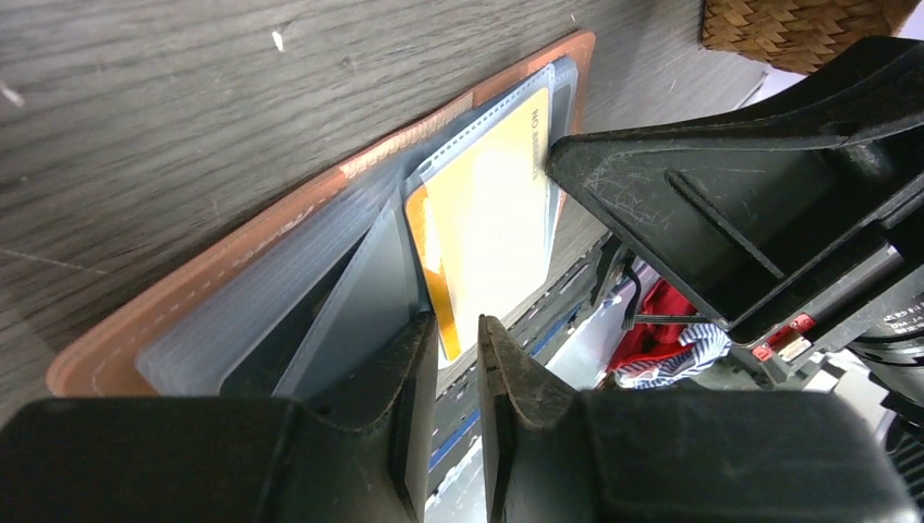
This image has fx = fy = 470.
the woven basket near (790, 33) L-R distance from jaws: 14.9 cm right
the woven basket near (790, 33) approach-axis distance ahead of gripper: 13.1 cm
